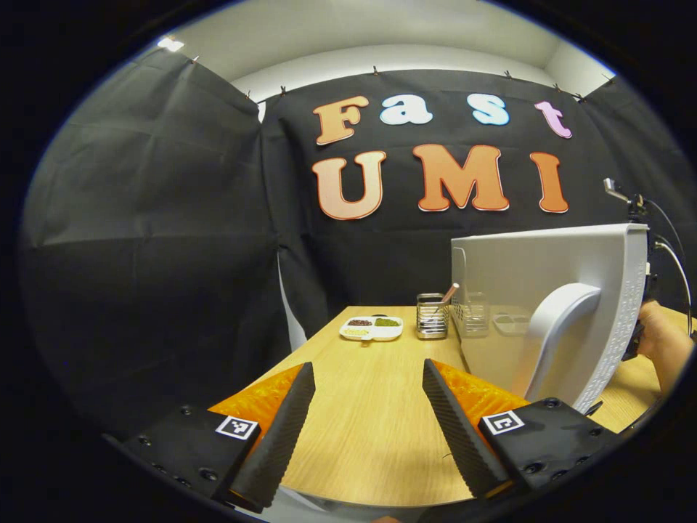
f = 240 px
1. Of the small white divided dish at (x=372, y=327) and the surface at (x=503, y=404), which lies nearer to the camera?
the surface at (x=503, y=404)
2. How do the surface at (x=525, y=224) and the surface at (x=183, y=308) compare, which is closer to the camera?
the surface at (x=183, y=308)
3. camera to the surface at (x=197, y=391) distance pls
about 49.8 centimetres
